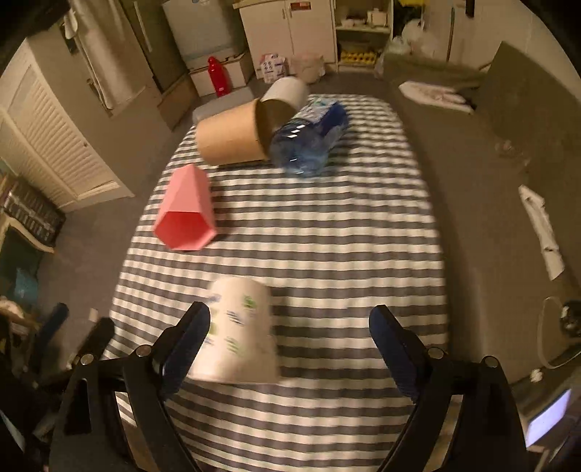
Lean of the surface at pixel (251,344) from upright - 43°
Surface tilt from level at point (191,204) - 32°
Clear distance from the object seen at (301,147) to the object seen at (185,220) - 8.0 centimetres
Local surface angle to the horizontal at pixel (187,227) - 89°
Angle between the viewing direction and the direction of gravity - 31°
